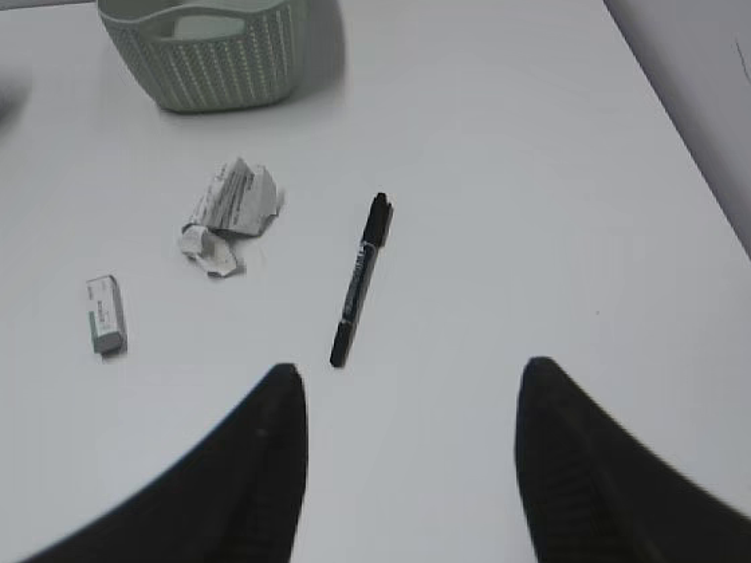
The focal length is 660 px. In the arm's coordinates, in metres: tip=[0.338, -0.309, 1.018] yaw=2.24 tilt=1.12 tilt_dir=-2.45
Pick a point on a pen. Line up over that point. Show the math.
Pen: at (381, 209)
Spot straight below the gripper: below the picture
Gap right in the picture ≈ -0.026 m
Gap up in the picture ≈ 0.263 m
Picture right, in the arm's axes = (cos(yaw), sin(yaw)) = (cos(2.24), sin(2.24)) = (-0.620, 0.784)
Picture up, in the arm's axes = (-sin(yaw), cos(yaw)) = (-0.784, -0.620)
Move = gap right × picture right + gap up × picture up = -0.026 × (-0.620, 0.784) + 0.263 × (-0.784, -0.620) = (-0.190, -0.183) m
Target = tip + move = (0.338, -0.309) + (-0.190, -0.183) = (0.148, -0.492) m
Length of the move = √((-0.190)² + (-0.183)²) = 0.264 m
Lined up already (within 0.02 m)? 0.264 ≥ 0.02, so no
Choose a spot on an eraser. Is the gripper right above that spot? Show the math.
Eraser: at (103, 294)
Spot straight below the gripper: below the picture
Gap right in the picture ≈ -0.198 m
Gap up in the picture ≈ 0.198 m
Picture right, in the arm's axes = (cos(yaw), sin(yaw)) = (cos(2.24), sin(2.24)) = (-0.620, 0.784)
Picture up, in the arm's axes = (-sin(yaw), cos(yaw)) = (-0.784, -0.620)
Move = gap right × picture right + gap up × picture up = -0.198 × (-0.620, 0.784) + 0.198 × (-0.784, -0.620) = (-0.032, -0.278) m
Target = tip + move = (0.338, -0.309) + (-0.032, -0.278) = (0.306, -0.587) m
Length of the move = √((-0.032)² + (-0.278)²) = 0.280 m
Lined up (within 0.02 m)? 0.280 ≥ 0.02, so no
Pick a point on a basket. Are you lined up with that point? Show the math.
Basket: at (208, 44)
Spot straight below the gripper: below the picture
Gap right in the picture ≈ -0.146 m
Gap up in the picture ≈ 0.372 m
Picture right, in the arm's axes = (cos(yaw), sin(yaw)) = (cos(2.24), sin(2.24)) = (-0.620, 0.784)
Picture up, in the arm's axes = (-sin(yaw), cos(yaw)) = (-0.784, -0.620)
Move = gap right × picture right + gap up × picture up = -0.146 × (-0.620, 0.784) + 0.372 × (-0.784, -0.620) = (-0.201, -0.345) m
Target = tip + move = (0.338, -0.309) + (-0.201, -0.345) = (0.137, -0.654) m
Length of the move = √((-0.201)² + (-0.345)²) = 0.399 m
Lined up (within 0.02 m)? 0.399 ≥ 0.02, so no
